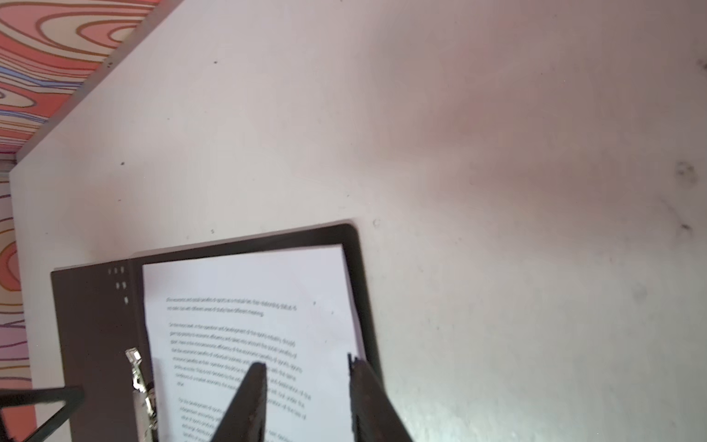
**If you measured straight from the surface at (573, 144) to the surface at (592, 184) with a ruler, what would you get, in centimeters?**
1.4 centimeters

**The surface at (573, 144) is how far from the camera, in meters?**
0.124 meters

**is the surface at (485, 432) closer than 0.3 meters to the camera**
yes

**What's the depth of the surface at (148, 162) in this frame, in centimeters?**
25.2 centimeters

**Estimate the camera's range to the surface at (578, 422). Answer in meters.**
0.132 meters

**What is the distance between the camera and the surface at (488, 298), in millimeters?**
141 millimeters

